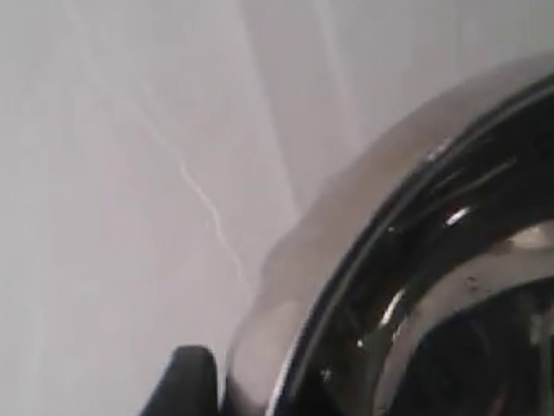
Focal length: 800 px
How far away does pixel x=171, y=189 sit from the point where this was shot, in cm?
It's about 42.7 cm away.
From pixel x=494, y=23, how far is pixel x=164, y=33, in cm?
About 17.1 cm, straight-line.
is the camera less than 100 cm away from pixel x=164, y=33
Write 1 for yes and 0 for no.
1
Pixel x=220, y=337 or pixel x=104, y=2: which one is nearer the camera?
Pixel x=104, y=2 is closer.
